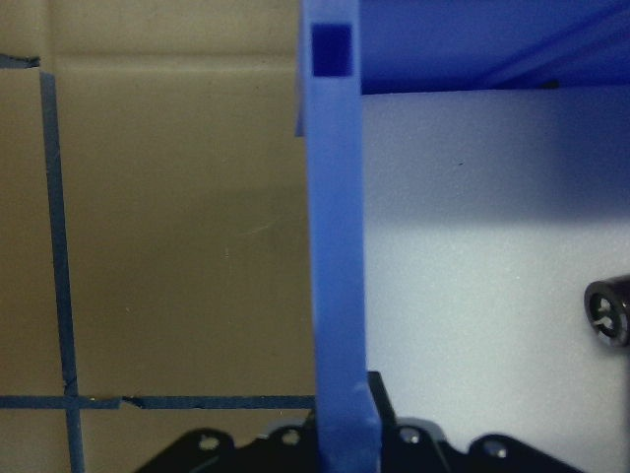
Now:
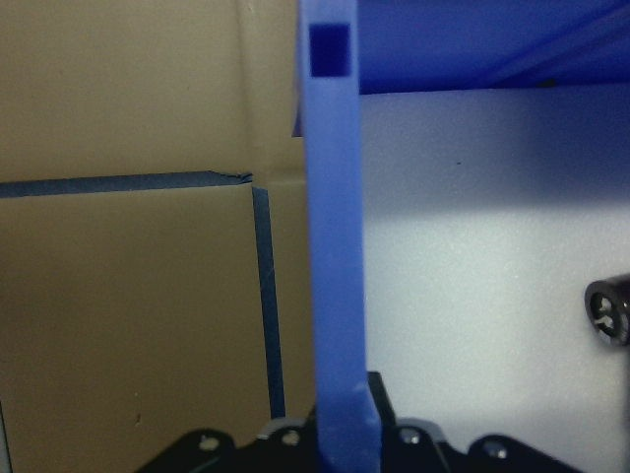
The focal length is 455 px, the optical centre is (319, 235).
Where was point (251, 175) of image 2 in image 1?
[39, 59]
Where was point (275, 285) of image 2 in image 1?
[60, 171]
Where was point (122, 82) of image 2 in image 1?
out of view
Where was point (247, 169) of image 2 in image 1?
[36, 52]
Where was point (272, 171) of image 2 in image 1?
[59, 58]
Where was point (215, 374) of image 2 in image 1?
[1, 256]
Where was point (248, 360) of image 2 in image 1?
[34, 244]
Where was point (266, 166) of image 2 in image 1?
[53, 52]
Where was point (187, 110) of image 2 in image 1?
out of view
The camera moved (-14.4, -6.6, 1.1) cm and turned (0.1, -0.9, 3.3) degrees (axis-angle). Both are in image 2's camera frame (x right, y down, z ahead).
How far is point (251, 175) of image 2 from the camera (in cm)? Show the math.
Match in image 1: (39, 59)
Lens distortion: small
Without the rotation = (39, 59) rotated by (-0.1, 0.9, -3.3) degrees = (39, 78)
Shift in x = 39 - 251 = -212 px
Pixels from centre = 39 - 319 = -280 px
Depth = (focal length · move right - pixels from centre · move ahead) / shift = (455 · (-14.4) - (-280) · 1.1) / (-212) = (-6552 - (-308)) / (-212) = -6244 / (-212) = 29.5 cm
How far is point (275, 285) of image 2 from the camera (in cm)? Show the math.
Match in image 1: (60, 171)
Lens distortion: small
Without the rotation = (60, 171) rotated by (-0.1, 0.9, -3.3) degrees = (66, 187)
Shift in x = 66 - 275 = -209 px
Pixels from centre = 66 - 319 = -253 px
Depth = (focal length · move right - pixels from centre · move ahead) / shift = (455 · (-14.4) - (-253) · 1.1) / (-209) = (-6552 - (-278.3)) / (-209) = -6273.7 / (-209) = 30.0 cm
